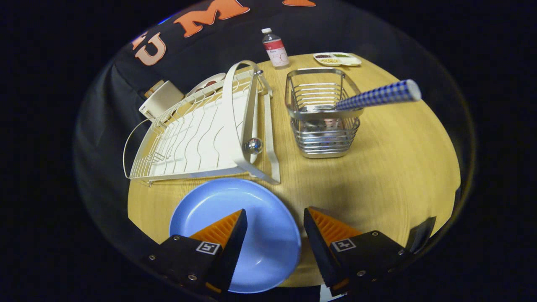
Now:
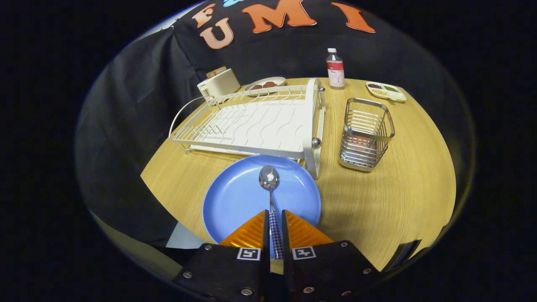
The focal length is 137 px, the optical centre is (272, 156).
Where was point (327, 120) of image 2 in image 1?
[276, 105]
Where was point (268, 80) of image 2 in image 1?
[209, 80]
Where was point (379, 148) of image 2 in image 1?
[347, 127]
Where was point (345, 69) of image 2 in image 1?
[287, 47]
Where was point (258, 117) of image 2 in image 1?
[201, 124]
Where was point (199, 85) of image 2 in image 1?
[140, 109]
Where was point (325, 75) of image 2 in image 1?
[267, 58]
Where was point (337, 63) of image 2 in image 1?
[275, 42]
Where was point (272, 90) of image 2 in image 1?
[206, 90]
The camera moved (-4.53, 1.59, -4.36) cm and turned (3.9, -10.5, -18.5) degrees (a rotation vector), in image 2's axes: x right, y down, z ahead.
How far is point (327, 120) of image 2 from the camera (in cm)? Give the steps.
Match in image 1: (276, 105)
Lens distortion: too large to triangulate
Depth by eye ~ 30.2 cm
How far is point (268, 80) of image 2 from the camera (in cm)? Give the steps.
Match in image 1: (209, 80)
Lens distortion: too large to triangulate
Depth by eye ~ 56.7 cm
